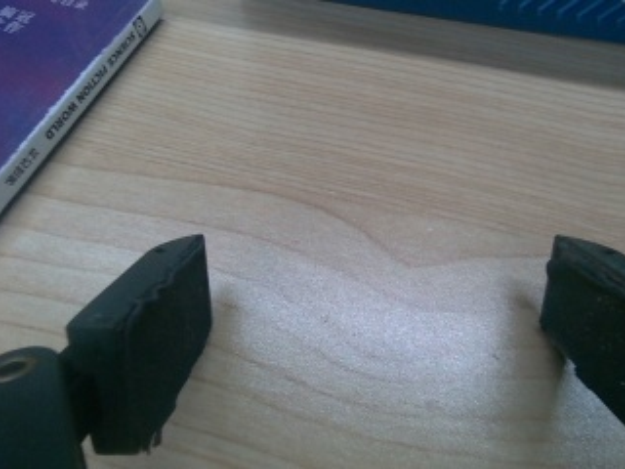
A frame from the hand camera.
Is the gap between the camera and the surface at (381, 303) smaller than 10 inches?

yes

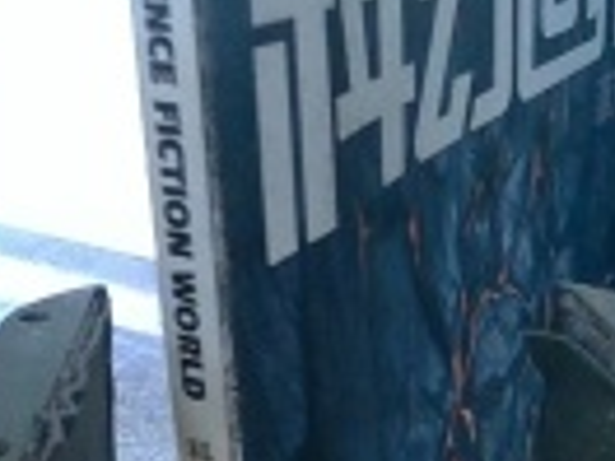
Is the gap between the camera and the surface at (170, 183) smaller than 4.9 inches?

yes

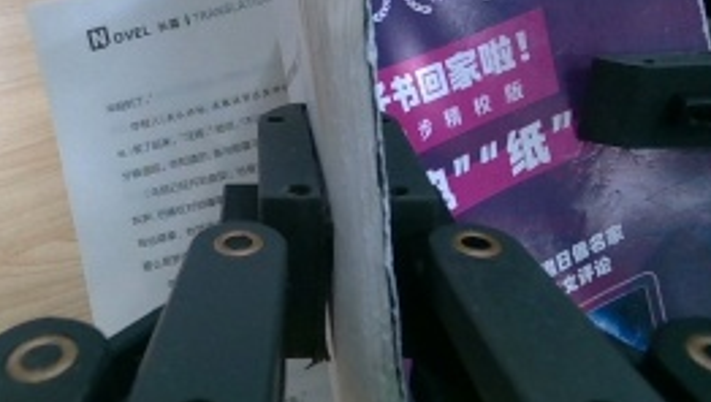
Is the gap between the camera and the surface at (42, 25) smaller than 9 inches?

yes

